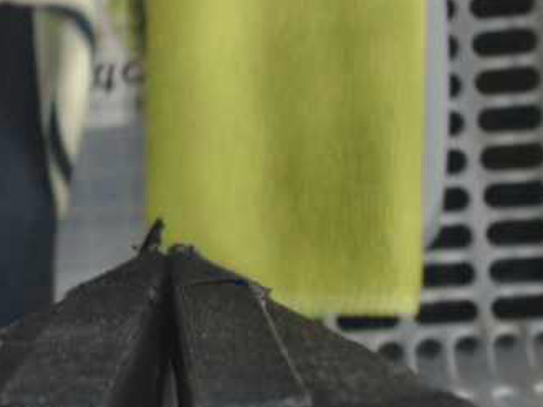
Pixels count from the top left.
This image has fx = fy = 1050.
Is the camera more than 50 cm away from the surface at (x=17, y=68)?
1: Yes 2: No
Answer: 2
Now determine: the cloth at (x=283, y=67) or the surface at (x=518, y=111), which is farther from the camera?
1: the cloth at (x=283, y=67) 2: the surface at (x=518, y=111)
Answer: 2
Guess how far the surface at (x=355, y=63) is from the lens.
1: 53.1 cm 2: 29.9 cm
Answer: 2
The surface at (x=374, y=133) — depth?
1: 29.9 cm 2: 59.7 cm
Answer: 1
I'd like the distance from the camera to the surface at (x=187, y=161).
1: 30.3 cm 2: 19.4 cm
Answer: 1
